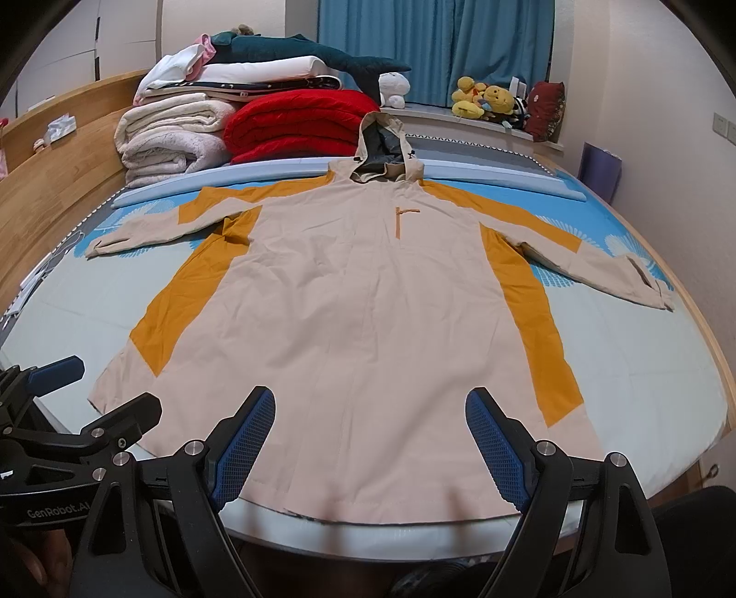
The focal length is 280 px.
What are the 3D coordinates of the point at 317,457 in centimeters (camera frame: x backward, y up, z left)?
(-22.9, -13.2, 4.7)

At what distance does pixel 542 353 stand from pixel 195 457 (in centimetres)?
35.2

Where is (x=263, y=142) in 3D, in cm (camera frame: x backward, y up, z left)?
(-78.8, 57.1, 35.8)

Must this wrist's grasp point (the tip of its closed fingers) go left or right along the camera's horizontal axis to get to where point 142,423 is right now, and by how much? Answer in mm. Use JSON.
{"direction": "left", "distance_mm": 112}

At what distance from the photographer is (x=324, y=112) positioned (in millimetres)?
707

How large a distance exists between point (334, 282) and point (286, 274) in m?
0.073

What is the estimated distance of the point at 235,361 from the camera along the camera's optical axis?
0.967 ft

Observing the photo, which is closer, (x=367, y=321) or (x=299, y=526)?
(x=299, y=526)

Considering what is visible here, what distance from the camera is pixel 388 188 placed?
2.085 ft

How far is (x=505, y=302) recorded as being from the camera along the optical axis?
0.366 metres

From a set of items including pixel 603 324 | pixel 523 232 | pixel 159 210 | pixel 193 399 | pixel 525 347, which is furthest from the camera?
pixel 159 210

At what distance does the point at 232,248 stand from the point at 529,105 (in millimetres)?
1608

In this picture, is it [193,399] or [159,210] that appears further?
[159,210]

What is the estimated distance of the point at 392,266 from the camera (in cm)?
42.0

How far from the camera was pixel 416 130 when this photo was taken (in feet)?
3.839

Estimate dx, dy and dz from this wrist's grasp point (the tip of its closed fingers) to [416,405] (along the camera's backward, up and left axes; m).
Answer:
(-0.134, -0.056, -0.044)

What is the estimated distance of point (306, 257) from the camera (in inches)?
16.81

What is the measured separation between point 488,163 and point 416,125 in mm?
429

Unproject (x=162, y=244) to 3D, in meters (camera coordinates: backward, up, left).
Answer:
(-0.500, 0.151, 0.466)

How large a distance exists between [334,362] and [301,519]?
0.166 metres

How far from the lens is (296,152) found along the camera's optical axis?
823 millimetres

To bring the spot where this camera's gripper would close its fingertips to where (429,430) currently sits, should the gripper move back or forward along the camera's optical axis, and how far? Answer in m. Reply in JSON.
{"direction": "forward", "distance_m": 0.120}

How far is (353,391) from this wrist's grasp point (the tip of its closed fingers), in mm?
153

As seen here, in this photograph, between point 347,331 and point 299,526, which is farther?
point 347,331

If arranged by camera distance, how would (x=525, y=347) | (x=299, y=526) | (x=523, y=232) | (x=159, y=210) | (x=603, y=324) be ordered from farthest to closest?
(x=159, y=210) > (x=523, y=232) > (x=603, y=324) > (x=525, y=347) > (x=299, y=526)

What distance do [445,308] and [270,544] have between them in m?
0.331

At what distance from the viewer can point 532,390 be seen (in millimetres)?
268
